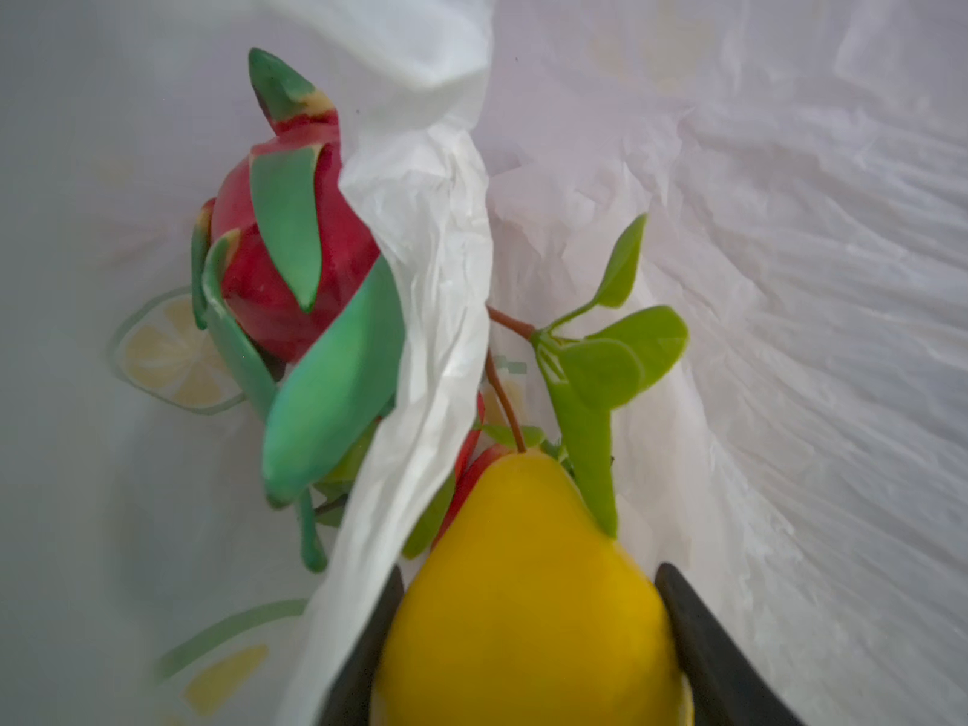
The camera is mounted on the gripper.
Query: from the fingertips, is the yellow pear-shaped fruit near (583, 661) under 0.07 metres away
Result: Yes.
